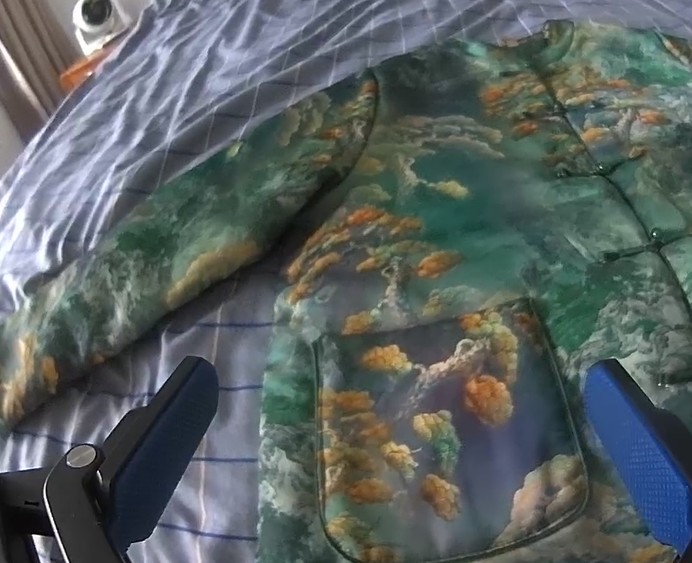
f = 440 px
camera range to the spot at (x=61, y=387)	317 mm
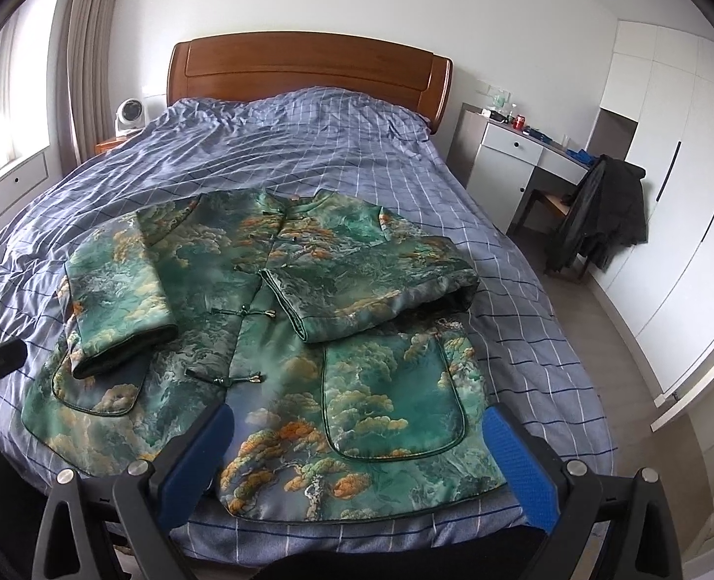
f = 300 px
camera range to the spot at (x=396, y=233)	544 mm
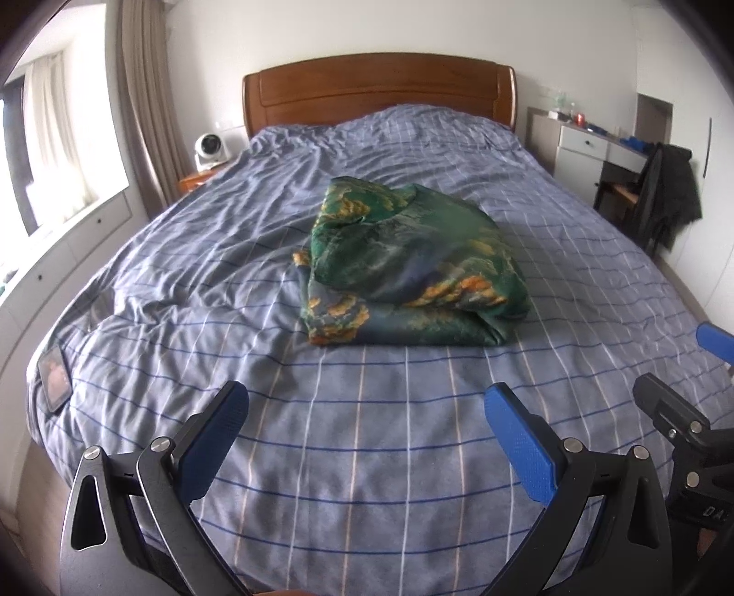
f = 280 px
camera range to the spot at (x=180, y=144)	1667 mm
